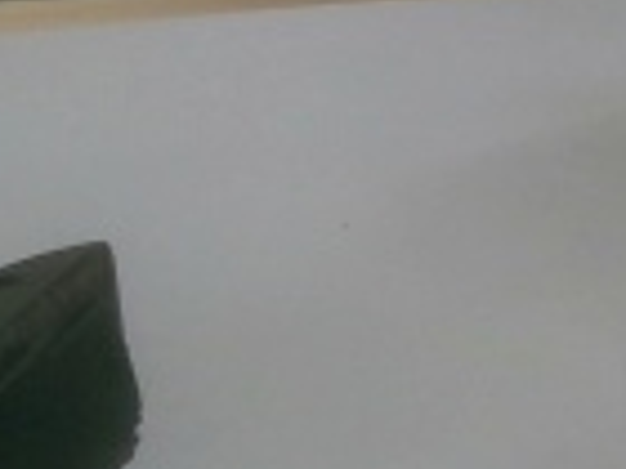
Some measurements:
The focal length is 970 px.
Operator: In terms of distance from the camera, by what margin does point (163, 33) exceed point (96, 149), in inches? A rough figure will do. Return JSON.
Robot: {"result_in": 4}
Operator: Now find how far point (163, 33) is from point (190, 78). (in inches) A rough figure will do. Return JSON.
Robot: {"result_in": 2}
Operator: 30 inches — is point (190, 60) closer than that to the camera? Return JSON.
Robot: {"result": true}
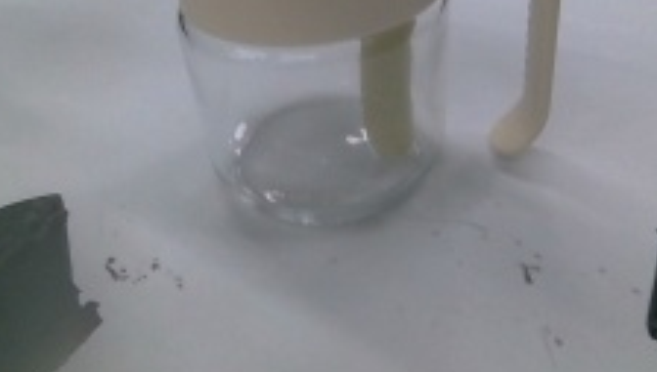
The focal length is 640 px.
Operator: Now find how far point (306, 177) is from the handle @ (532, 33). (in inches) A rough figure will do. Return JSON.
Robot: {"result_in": 3}
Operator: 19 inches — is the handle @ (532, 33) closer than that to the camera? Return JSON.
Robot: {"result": true}
